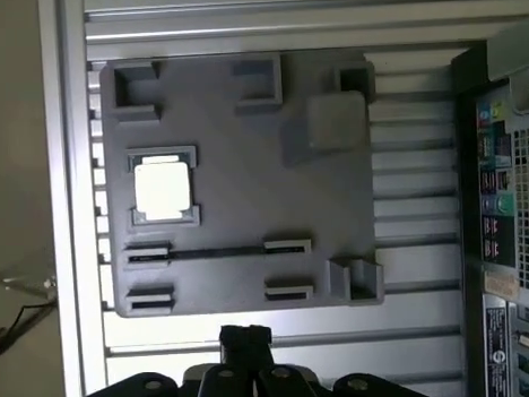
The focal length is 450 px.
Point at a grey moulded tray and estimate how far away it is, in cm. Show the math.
Pixel: (239, 153)
Opposite edges: (108, 190), (371, 175)
Size in the image = sqrt((371 - 108)^2 + (190 - 175)^2) = 263 px
True size: about 21.2 cm
Depth = focal length * true size / size in the image = 450 * 21.2 / 263 = 36.3 cm
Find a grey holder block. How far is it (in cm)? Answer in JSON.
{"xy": [354, 279], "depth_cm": 34.5}
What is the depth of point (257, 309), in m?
0.36
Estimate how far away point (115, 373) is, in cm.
36.7
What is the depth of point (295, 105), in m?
0.36
